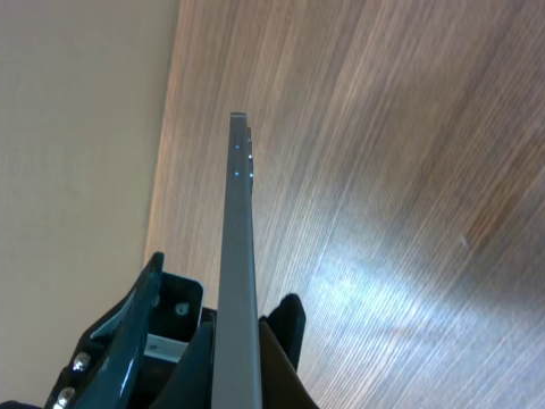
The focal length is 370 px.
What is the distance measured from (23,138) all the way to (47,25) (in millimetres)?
122

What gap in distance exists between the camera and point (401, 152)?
30.3 centimetres

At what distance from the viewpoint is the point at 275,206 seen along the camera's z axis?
1.315 ft

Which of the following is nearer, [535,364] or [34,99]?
[535,364]

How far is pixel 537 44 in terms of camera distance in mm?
238

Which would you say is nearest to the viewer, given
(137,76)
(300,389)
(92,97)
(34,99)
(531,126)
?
(300,389)

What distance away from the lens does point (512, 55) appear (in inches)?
9.68

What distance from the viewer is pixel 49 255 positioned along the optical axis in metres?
0.479

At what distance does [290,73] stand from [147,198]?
320 millimetres

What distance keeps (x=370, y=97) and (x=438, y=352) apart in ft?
0.712

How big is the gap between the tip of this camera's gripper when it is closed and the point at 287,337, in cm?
3.5

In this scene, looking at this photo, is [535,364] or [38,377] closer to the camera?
[535,364]

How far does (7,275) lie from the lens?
0.447 m

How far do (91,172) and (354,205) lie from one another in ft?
1.118

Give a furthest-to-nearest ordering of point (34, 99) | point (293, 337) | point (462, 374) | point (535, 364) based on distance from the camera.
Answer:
point (34, 99) > point (462, 374) > point (535, 364) > point (293, 337)

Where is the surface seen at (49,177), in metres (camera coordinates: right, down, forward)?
(-0.273, -0.033, 0.425)

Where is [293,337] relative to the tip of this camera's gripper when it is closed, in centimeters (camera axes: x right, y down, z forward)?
(1.6, 1.0, 2.9)

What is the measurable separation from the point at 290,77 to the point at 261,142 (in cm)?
7.4

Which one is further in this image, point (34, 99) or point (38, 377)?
point (38, 377)

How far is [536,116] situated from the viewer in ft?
0.803

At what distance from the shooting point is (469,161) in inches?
10.76

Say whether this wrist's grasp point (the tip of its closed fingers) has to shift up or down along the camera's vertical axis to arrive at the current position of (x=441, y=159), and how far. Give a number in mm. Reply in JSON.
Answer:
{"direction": "up", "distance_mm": 68}

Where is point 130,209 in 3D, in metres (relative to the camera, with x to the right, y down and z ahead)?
(-0.219, 0.008, 0.547)

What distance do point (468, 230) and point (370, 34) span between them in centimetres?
16.7

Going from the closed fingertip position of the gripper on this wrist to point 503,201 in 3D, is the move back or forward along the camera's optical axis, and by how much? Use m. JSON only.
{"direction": "forward", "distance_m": 0.171}

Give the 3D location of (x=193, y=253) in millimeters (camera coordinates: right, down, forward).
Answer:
(-114, 71, 521)

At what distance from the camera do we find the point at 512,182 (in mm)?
260
